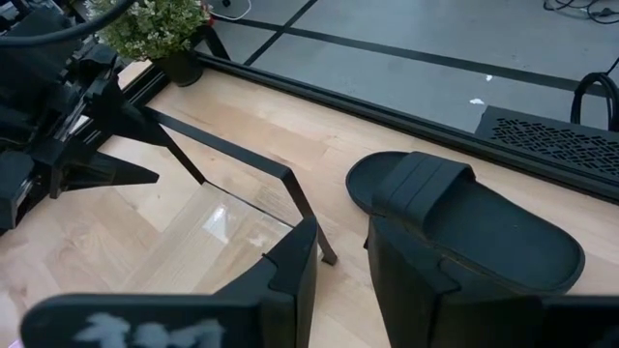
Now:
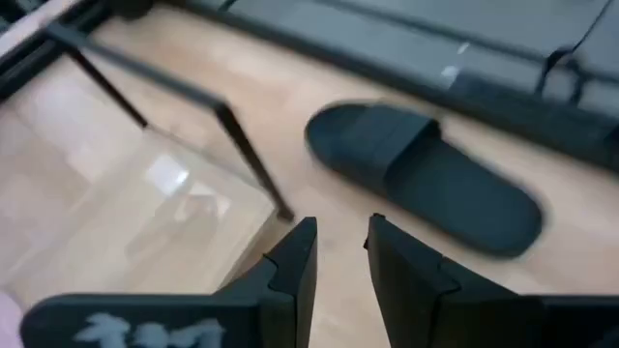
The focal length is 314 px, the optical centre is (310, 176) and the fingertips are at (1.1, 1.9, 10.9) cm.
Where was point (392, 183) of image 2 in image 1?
[431, 227]
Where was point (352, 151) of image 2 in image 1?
[392, 197]
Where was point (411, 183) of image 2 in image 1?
[450, 226]
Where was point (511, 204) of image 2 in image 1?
[548, 244]
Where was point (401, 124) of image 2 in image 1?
[438, 169]
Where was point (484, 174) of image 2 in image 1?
[519, 216]
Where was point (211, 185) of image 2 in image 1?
[263, 231]
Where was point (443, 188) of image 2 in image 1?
[481, 230]
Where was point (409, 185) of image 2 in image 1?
[448, 228]
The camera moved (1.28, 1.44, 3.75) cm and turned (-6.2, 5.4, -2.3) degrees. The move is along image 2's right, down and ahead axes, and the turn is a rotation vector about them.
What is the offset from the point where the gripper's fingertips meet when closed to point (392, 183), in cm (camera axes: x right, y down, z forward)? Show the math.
Same point in image 1: (431, 227)
Lens distortion: small
With the camera's turn undone = (431, 227) rotated by (6.2, -5.4, 2.3) degrees = (396, 196)
Disparity in y = 196 - 183 = 13 px
Pixels from centre = 196 - 176 = 20 px
Depth = (focal length * move down - pixels from centre * move ahead) / disparity = (314 * 1.44 - 20 * 3.75) / 13 = (452.16 - 75) / 13 = 377.16 / 13 = 29.0 cm
Right of the camera = (x - centre x) * depth / focal length = (392 - 310) * 29.0 / 314 = 7.6 cm
Down from the camera = (y - centre y) * depth / focal length = (183 - 176) * 29.0 / 314 = 0.6 cm
Offset = (right, down, depth) - fingertips = (7.6, 0.6, 29.0) - (1.1, 1.9, 10.9) = (6.5, -1.3, 18.1) cm
Would closing now pinch that exact spot? no
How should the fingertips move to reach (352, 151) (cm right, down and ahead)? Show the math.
Same point in image 1: (392, 197)
Lens distortion: small, but the shift is too small to rely on once the turn is undone
Depth ~ 29.7 cm
Right of the camera = (x - centre x) * depth / focal length = (352 - 310) * 29.7 / 314 = 4.0 cm
Down from the camera = (y - centre y) * depth / focal length = (151 - 176) * 29.7 / 314 = -2.4 cm
Offset = (right, down, depth) - fingertips = (4.0, -2.4, 29.7) - (1.1, 1.9, 10.9) = (2.9, -4.3, 18.8) cm
Would closing now pinch that exact spot? no
